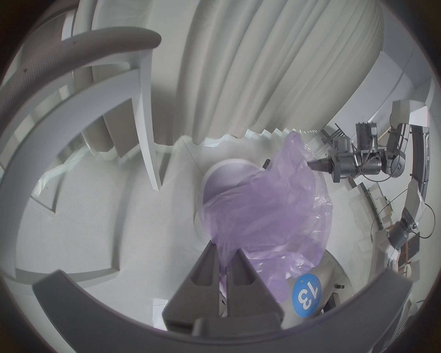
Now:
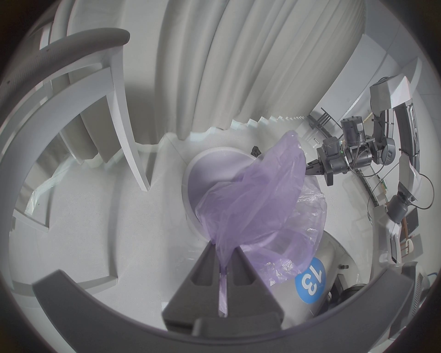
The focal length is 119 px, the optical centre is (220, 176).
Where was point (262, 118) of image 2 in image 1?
[276, 129]
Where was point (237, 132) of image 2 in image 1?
[250, 141]
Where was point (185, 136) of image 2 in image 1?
[200, 141]
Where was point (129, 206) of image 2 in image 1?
[139, 202]
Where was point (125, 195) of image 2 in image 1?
[136, 191]
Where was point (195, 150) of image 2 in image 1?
[208, 155]
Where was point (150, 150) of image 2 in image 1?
[165, 150]
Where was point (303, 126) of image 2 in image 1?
[315, 140]
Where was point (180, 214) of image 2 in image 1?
[187, 217]
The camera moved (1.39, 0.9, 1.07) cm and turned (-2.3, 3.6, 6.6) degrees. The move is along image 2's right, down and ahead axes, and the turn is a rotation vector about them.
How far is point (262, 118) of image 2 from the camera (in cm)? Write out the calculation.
Same point in image 1: (276, 129)
Lens distortion: too large to triangulate
Depth by eye ≈ 102.0 cm
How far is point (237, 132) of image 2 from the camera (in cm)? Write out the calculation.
Same point in image 1: (250, 141)
Lens distortion: small
Corrected for the turn = (250, 141) rotated by (2.3, -3.6, -6.6) degrees = (238, 133)
Shift in x = 238 - 237 = 1 px, too small to triangulate
Depth by eye ≈ 80.4 cm
